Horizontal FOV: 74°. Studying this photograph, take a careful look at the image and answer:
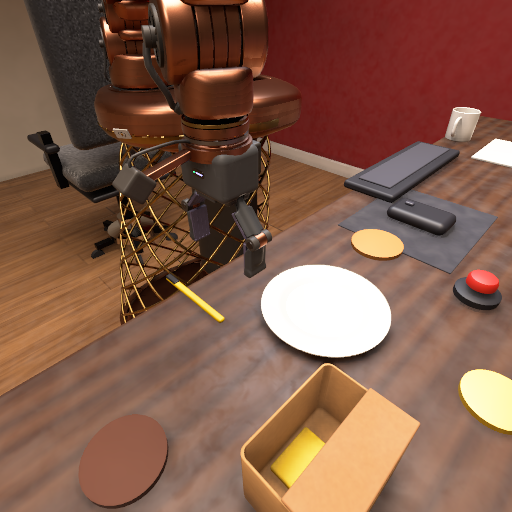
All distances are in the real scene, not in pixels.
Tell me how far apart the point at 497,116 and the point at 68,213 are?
2708 mm

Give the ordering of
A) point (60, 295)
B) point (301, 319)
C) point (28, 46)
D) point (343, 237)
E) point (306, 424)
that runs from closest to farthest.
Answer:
point (306, 424)
point (301, 319)
point (343, 237)
point (60, 295)
point (28, 46)

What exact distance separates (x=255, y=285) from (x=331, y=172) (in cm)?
242.9

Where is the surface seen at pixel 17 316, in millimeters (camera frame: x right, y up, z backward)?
(-1086, -276, -1537)

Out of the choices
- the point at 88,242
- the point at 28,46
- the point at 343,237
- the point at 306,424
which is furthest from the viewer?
the point at 28,46

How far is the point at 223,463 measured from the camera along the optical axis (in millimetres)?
359

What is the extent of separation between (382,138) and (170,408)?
97.36 inches

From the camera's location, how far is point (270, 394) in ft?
1.385

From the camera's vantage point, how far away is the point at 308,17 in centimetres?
242.3

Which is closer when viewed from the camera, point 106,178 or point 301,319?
point 301,319

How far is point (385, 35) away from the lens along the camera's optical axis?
2121 mm

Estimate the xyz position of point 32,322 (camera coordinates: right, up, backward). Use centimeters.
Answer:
(-99.8, -29.7, -150.7)

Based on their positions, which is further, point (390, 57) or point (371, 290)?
point (390, 57)

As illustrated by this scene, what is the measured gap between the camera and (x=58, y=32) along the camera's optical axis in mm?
1117

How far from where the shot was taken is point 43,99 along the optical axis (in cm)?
269.0

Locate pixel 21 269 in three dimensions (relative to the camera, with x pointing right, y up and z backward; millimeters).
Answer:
(-1259, -72, -1811)

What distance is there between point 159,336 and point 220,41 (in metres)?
0.389

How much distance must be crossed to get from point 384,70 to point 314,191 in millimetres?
896

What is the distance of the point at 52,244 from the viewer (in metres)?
1.998

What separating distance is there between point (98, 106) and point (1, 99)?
247.5 cm

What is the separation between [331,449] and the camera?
0.916ft

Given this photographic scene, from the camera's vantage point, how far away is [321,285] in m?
0.577

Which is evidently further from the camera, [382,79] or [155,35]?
[382,79]
